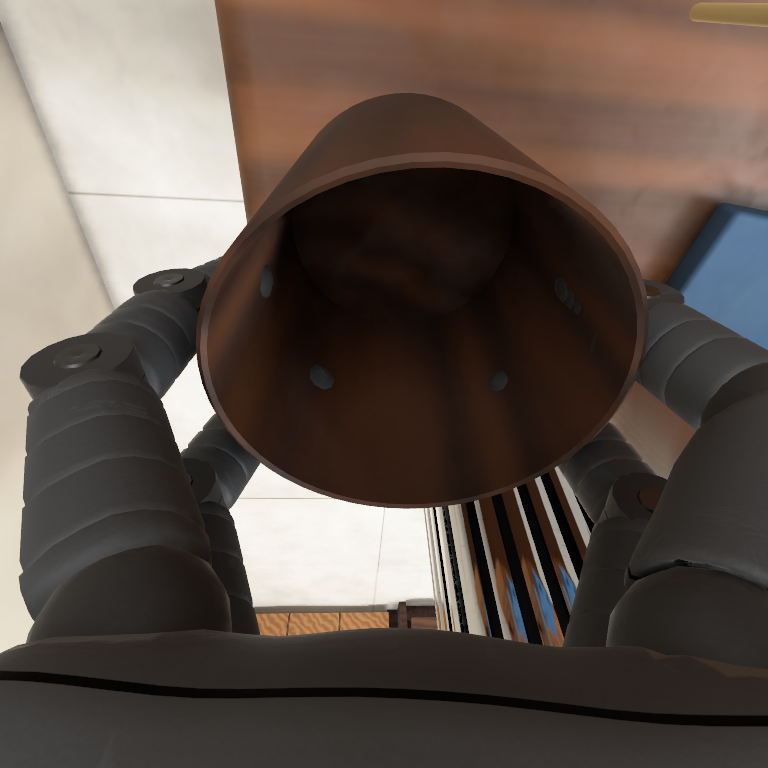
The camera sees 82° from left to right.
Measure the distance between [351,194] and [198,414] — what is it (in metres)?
1.48

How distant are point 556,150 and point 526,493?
0.44m

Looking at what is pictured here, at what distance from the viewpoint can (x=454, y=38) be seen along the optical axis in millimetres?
245

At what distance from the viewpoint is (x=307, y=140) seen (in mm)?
276

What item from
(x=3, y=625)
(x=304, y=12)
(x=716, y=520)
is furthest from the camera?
(x=3, y=625)

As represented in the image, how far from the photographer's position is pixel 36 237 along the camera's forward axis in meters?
0.90

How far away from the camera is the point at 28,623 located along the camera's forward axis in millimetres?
905

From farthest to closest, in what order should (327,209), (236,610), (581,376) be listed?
(327,209) → (581,376) → (236,610)

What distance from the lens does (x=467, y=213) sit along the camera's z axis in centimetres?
14.9

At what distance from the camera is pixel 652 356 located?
0.09 m

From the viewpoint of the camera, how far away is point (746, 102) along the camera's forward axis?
0.27 m

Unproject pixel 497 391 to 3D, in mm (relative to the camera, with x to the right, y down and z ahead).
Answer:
(35, 2, 136)

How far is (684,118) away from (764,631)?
33.9cm

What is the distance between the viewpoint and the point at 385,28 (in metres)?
0.24

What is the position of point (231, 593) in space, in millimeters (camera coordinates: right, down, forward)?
(-29, 39, 83)

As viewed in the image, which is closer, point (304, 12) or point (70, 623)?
point (70, 623)

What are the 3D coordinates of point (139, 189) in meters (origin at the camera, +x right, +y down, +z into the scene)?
(-0.556, -0.442, 0.999)

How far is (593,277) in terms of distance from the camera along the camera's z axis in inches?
3.81

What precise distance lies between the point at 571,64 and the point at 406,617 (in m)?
2.67

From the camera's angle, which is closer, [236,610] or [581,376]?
[236,610]

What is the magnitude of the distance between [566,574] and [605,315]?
48.2 centimetres

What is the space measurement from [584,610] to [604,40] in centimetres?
30.2

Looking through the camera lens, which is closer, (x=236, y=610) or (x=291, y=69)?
(x=236, y=610)
